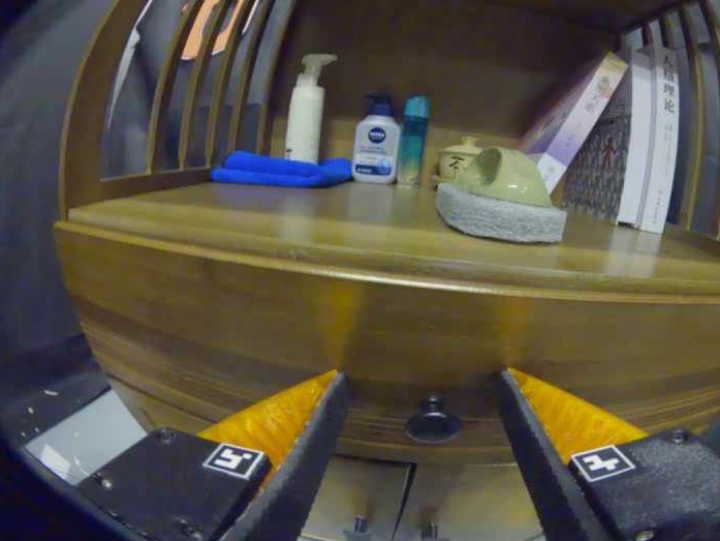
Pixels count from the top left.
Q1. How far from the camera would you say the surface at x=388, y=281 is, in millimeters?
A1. It's roughly 131 millimeters from the lens.

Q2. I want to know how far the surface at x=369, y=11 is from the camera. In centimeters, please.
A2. It's 36.7 centimeters away.

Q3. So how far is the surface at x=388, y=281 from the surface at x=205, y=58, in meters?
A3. Around 0.346 meters, point to point.

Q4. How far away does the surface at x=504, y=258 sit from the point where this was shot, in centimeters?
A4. Somewhere near 14.0 centimeters.

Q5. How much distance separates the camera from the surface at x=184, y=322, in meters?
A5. The camera is 0.161 meters from the surface at x=184, y=322.

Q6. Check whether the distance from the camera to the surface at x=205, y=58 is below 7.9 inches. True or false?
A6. False

